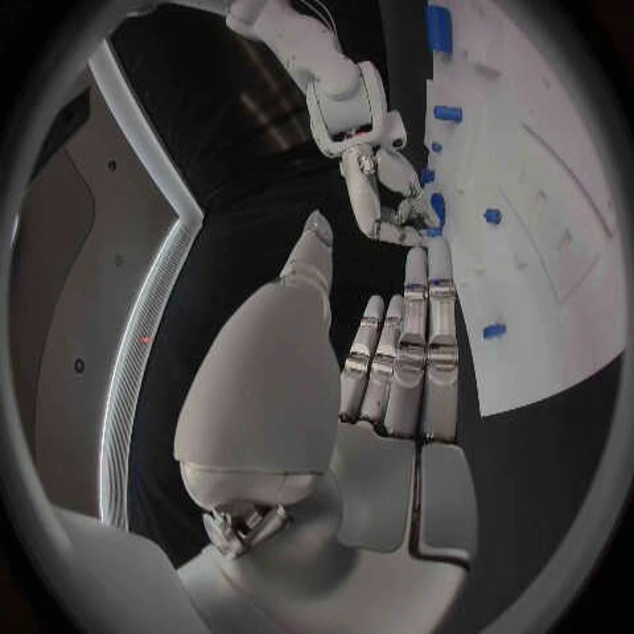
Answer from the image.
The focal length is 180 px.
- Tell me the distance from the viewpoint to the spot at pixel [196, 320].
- 97.9 cm
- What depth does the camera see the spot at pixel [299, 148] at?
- 116.6 cm
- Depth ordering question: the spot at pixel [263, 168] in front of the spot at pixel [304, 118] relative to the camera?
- No
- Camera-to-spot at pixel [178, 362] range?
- 88.7 cm
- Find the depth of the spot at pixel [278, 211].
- 117.8 cm
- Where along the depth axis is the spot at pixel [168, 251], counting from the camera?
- 107.7 cm
